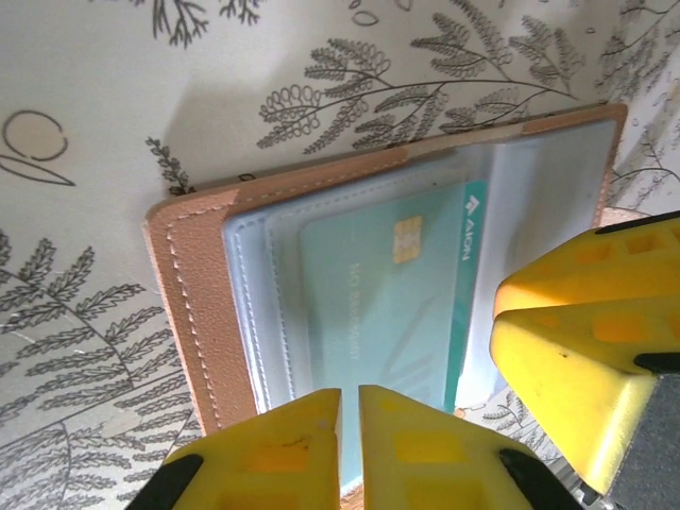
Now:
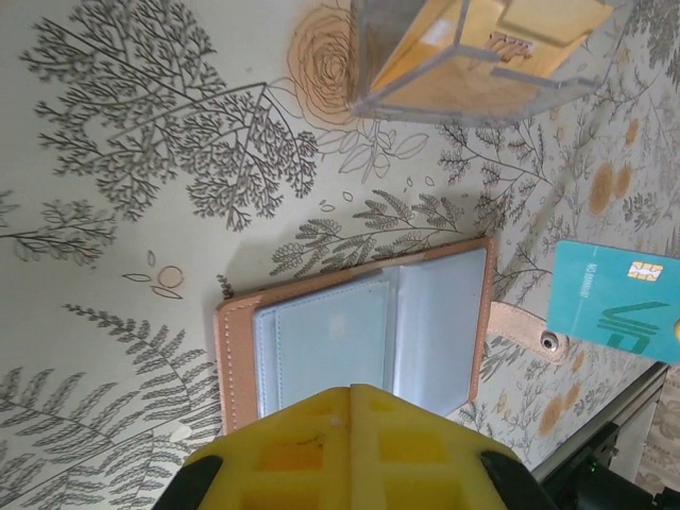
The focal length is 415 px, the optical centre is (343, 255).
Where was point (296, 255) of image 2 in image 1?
[308, 111]
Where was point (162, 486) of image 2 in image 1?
[101, 499]
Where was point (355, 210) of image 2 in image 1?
[415, 32]
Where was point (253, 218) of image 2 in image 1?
[211, 18]
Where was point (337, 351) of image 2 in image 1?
[383, 285]
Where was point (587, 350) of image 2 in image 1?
out of view
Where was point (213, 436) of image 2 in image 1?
[181, 421]
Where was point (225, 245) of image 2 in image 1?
[158, 75]
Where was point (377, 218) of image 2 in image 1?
[452, 53]
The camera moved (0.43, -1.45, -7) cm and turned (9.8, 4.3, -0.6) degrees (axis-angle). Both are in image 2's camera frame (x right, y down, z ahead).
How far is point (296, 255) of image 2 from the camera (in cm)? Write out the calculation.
Match in image 1: (308, 111)
Lens distortion: small
Corrected for the turn = (308, 111) rotated by (-9.8, -4.3, 0.6) degrees = (280, 185)
Shift in y = 185 - 255 = -70 px
Pixels from centre = 185 - 255 = -70 px
Depth = (focal length × move down - pixels from centre × move ahead) / shift = (415 × (-1.45) - (-70) × (-7)) / (-70) = (-601.75 - 490) / (-70) = -1091.75 / (-70) = 15.6 cm
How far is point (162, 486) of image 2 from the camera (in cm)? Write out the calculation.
Match in image 1: (101, 499)
Lens distortion: small
Corrected for the turn = (101, 499) rotated by (-9.8, -4.3, 0.6) degrees = (17, 620)
Shift in x = 17 - 162 = -145 px
Pixels from centre = 17 - 343 = -326 px
Depth = (focal length × move right - pixels from centre × move ahead) / shift = (415 × 0.43 - (-326) × (-7)) / (-145) = (178.45 - 2282) / (-145) = -2103.55 / (-145) = 14.5 cm
